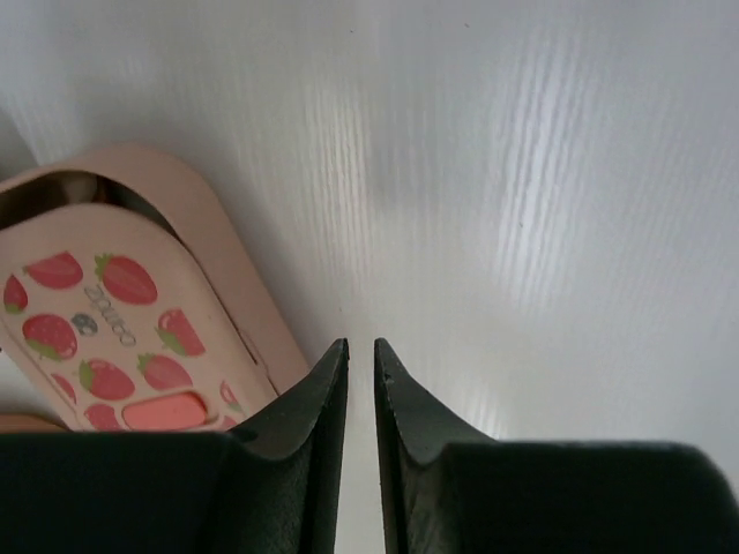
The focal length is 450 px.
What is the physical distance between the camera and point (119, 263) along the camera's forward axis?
16.1 cm

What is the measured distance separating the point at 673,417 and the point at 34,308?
11.95 inches

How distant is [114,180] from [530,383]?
0.684ft

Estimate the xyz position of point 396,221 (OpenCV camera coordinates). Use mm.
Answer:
(12, -26, 194)

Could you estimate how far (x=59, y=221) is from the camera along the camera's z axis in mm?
156

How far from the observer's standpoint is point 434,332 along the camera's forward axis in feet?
0.728

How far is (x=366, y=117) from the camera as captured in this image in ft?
0.571

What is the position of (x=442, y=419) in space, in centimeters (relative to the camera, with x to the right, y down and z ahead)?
(1.3, 2.5, 8.2)

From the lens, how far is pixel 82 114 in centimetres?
18.4

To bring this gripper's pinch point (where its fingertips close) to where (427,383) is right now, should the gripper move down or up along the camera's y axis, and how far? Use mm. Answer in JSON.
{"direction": "down", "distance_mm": 34}

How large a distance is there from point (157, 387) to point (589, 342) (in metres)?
0.197

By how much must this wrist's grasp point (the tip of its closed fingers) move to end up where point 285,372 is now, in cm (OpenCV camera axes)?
(-3.2, 1.9, 4.6)

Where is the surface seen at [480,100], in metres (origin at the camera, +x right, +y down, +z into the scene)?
(0.041, -0.067, 0.167)

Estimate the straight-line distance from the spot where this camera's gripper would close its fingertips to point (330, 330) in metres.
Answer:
0.080

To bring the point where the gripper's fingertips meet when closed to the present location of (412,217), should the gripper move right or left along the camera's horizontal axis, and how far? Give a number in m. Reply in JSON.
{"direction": "right", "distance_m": 0.022}

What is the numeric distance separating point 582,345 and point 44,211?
235mm

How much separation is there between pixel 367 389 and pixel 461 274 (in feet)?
0.282

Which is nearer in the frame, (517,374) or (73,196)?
(73,196)

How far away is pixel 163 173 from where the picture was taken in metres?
0.166

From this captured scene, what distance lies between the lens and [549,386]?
0.232 m

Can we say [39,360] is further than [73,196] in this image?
Yes

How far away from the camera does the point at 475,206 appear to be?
0.187 metres

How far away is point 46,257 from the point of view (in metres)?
0.164

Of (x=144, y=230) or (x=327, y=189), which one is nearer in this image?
(x=144, y=230)

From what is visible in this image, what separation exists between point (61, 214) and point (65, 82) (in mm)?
63

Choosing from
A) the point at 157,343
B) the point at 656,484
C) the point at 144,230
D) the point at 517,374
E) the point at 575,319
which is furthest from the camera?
the point at 517,374

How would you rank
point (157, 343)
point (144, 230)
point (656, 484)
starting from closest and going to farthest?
1. point (656, 484)
2. point (144, 230)
3. point (157, 343)
